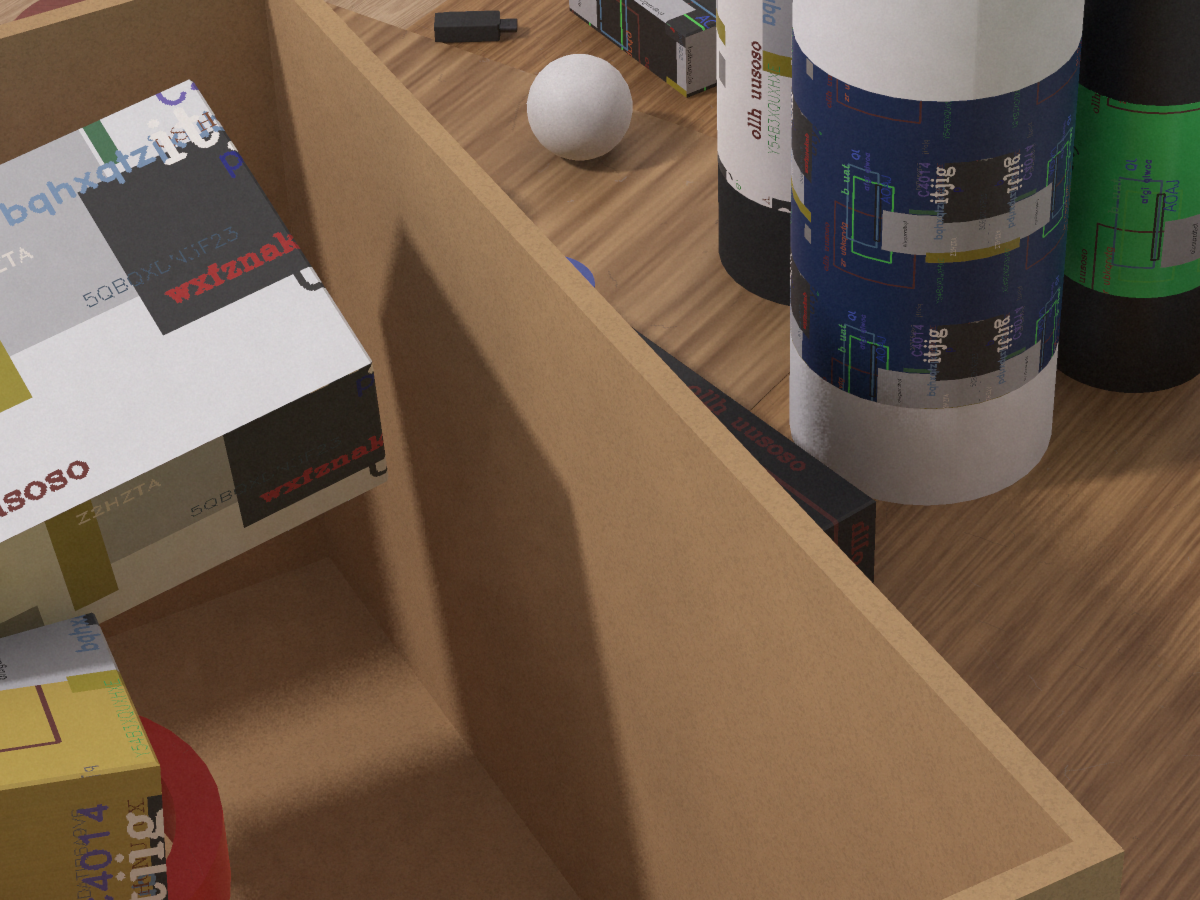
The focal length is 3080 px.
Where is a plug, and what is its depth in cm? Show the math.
Location: (471, 26)
Edge pixels: (434, 27), (516, 25)
Apparent size = √((516 − 434)² + (27 − 25)²) = 82 px
True size ≈ 3.3 cm
Depth = focal length × true size / apparent size = 3080 × 3.3 / 82 = 124.0 cm
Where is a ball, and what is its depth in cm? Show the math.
Location: (579, 107)
Edge pixels: (542, 144), (616, 70)
Apparent size = √((616 − 542)² + (144 − 70)²) = 105 px
True size ≈ 3.9 cm
Depth = focal length × true size / apparent size = 3080 × 3.9 / 105 = 114.4 cm
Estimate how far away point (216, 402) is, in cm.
73.0
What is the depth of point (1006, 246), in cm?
94.4
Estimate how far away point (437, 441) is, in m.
0.849
